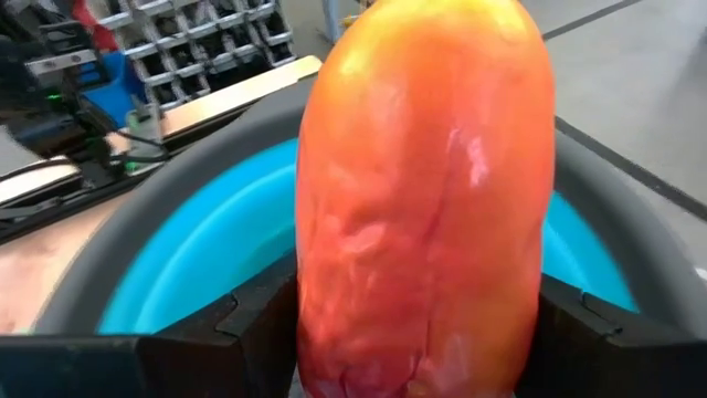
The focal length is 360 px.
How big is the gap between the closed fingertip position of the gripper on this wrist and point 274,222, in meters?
0.093

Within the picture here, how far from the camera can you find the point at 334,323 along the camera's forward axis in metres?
0.068

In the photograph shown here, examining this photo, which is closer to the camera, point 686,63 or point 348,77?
point 348,77

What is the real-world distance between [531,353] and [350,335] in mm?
40

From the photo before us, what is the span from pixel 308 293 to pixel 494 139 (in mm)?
46

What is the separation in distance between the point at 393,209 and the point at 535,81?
3.4 cm

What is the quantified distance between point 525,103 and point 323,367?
0.205 feet

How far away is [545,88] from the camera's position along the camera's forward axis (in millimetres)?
65

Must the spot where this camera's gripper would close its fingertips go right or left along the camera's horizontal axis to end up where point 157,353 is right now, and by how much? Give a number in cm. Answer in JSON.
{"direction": "left", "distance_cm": 3.2}

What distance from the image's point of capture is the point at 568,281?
0.399 feet

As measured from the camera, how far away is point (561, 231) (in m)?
0.129

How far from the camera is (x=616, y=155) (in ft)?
5.041

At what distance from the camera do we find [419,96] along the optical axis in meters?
0.060

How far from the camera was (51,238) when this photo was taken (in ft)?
1.584

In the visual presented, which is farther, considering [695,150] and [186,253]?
[695,150]

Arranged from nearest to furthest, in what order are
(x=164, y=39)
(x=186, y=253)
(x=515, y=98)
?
(x=515, y=98) < (x=186, y=253) < (x=164, y=39)

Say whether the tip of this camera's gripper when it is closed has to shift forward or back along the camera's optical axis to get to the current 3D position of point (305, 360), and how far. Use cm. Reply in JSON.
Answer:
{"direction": "back", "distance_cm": 3.3}

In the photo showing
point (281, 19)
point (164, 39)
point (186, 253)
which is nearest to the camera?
point (186, 253)

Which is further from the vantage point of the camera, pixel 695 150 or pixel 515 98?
pixel 695 150

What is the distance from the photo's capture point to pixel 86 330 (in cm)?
12.3

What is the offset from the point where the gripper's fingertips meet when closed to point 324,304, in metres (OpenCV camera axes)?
(-0.016, 0.002, -0.040)

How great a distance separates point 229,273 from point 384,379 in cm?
12.8

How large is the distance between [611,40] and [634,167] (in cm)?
113.1

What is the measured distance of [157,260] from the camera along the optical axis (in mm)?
150

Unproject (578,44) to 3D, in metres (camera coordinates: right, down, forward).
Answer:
(1.368, -0.956, 2.159)

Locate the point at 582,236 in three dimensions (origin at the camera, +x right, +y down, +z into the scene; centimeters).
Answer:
(7.8, 1.2, 12.1)

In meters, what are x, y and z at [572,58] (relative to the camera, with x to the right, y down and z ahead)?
(1.281, -0.840, 2.074)
